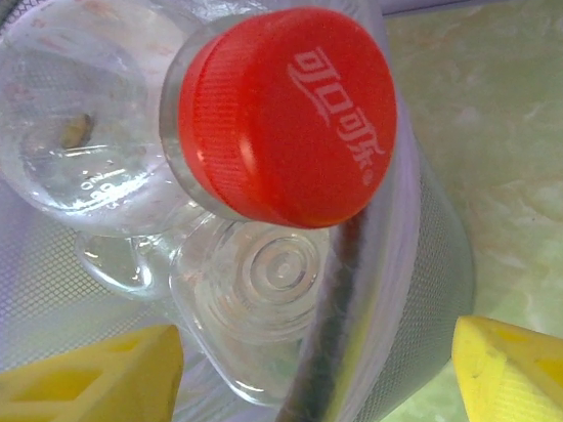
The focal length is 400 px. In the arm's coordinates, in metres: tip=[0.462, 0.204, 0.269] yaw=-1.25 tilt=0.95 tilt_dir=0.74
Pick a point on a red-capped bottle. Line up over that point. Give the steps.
Red-capped bottle: at (286, 112)
Going straight down, the gripper lands at: (484, 347)
Gap right in the image ~ 0.026 m, after correcting for the viewing angle (in raw pixels, the point is left of the landing spot)
Gap up in the image ~ 0.024 m
Image right, in the arm's axes = (cos(yaw), sin(yaw)) = (cos(-1.25), sin(-1.25)) = (0.315, -0.949)
Image up, in the arm's axes = (-sin(yaw), cos(yaw)) = (0.949, 0.315)
Move = gap right * image right + gap up * image up = 0.026 * (0.315, -0.949) + 0.024 * (0.949, 0.315) = (0.031, -0.017) m
Goal = tip + move = (0.462, 0.204) + (0.031, -0.017) = (0.493, 0.187) m
Length of the move = sqrt(0.031**2 + (-0.017)**2) = 0.035 m
Lined up to begin with (within 0.02 m)? 0.035 >= 0.02, so no
